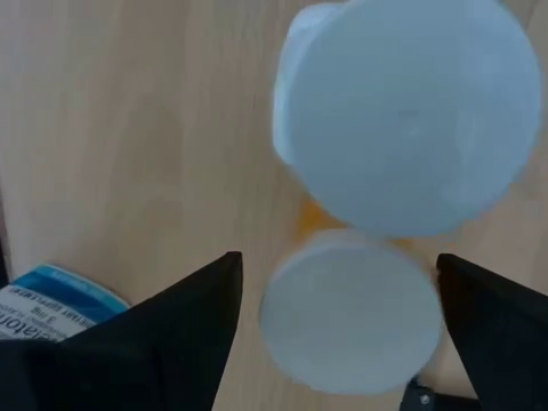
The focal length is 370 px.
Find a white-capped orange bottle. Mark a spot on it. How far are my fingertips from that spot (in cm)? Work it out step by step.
Where the fingertips would meet: pixel (347, 273), depth ~ 11.0 cm
White-capped orange bottle: pixel (347, 322), depth ~ 8.6 cm
Forward = object depth - fingertip depth = 8.6 - 11.0 = -2.4 cm
Right of the fingertips ~ -0.2 cm
Down from the fingertips ~ 0.8 cm
Total distance = sqrt(forward**2 + right**2 + down**2) = sqrt((-2.4)**2 + (-0.2)**2 + 0.8**2) = 2.5 cm
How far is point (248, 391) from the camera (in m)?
0.190
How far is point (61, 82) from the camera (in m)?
0.141
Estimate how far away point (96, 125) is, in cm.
14.6
